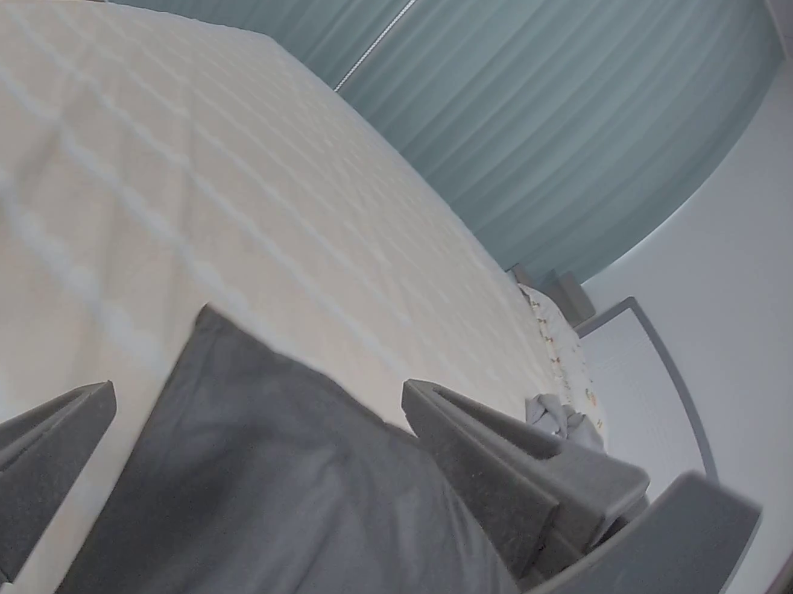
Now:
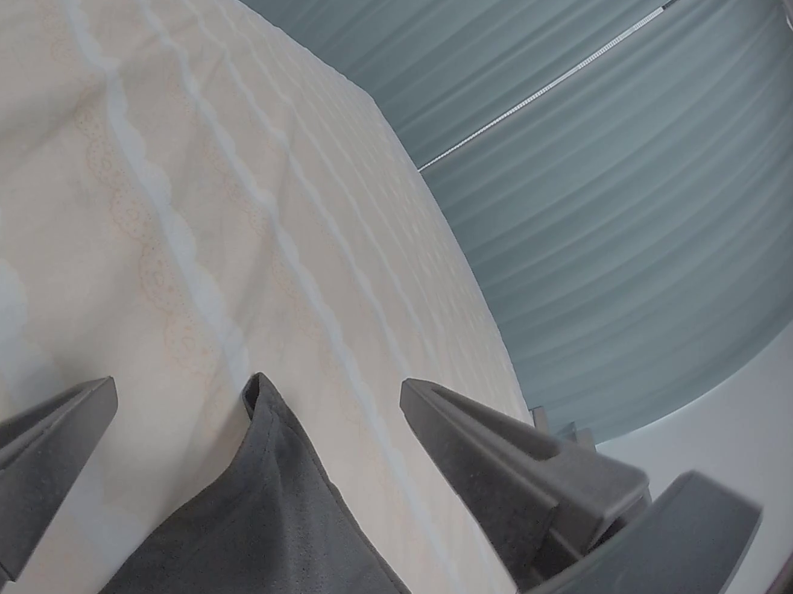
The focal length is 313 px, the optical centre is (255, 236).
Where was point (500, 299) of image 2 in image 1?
[449, 179]
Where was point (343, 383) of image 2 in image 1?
[267, 256]
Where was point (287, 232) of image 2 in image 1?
[202, 175]
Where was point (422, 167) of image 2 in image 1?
[341, 82]
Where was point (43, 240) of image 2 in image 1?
[65, 220]
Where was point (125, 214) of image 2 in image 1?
[100, 195]
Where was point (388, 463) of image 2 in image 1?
[321, 302]
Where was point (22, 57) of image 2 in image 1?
[2, 130]
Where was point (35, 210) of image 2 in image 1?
[55, 208]
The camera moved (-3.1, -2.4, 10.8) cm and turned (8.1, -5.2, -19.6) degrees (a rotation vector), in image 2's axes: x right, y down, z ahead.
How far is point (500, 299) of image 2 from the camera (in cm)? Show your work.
Match in image 1: (449, 179)
Lens distortion: too large to triangulate
Depth by eye ≈ 116.7 cm
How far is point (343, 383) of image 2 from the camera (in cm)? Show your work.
Match in image 1: (267, 256)
Lens distortion: too large to triangulate
Depth by eye ≈ 17.6 cm
